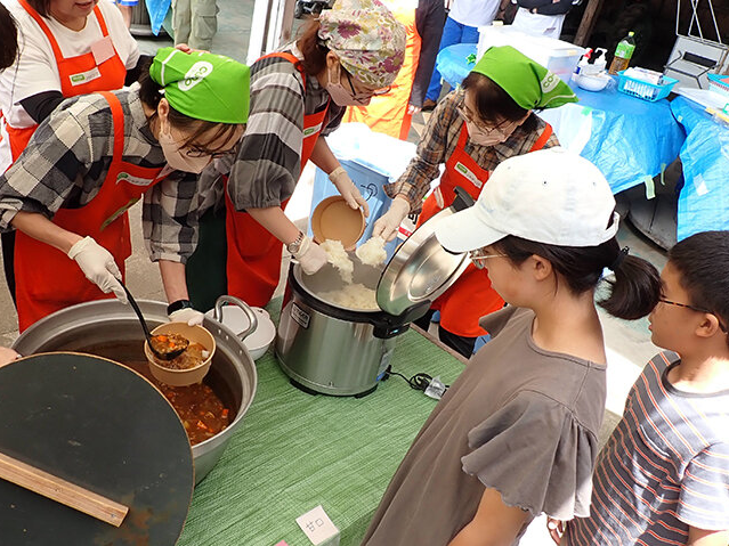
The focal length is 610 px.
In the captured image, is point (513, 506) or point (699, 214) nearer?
point (513, 506)

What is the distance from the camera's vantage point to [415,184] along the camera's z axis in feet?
8.19

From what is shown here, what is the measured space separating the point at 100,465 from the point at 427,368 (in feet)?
3.91

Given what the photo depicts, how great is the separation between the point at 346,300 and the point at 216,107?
0.72m

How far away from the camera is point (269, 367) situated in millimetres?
1765

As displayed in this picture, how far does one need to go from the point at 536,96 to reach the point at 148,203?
1.26 meters

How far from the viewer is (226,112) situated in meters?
1.35

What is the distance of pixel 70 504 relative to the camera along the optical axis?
87 cm

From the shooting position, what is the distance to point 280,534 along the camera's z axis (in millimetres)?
1310

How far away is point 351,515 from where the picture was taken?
1417 millimetres

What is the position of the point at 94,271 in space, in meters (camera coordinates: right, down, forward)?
(-0.66, 0.00, 1.46)

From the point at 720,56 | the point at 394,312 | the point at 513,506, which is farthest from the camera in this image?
the point at 720,56

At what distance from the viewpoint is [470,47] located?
16.0ft

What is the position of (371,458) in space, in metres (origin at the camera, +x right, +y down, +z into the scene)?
(0.02, 0.48, 1.57)

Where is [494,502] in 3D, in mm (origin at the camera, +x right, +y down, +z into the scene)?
(229, 406, 1103)

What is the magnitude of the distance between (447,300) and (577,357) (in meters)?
1.28

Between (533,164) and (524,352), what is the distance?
35cm

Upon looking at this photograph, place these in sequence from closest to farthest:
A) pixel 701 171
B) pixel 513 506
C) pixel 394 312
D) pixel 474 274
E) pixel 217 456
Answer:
1. pixel 513 506
2. pixel 217 456
3. pixel 394 312
4. pixel 474 274
5. pixel 701 171

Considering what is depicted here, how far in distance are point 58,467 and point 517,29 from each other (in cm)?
471

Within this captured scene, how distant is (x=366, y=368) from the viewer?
1678 mm

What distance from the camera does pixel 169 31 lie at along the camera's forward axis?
22.6 feet

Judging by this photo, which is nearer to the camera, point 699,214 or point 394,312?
point 394,312

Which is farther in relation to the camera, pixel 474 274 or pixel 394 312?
pixel 474 274
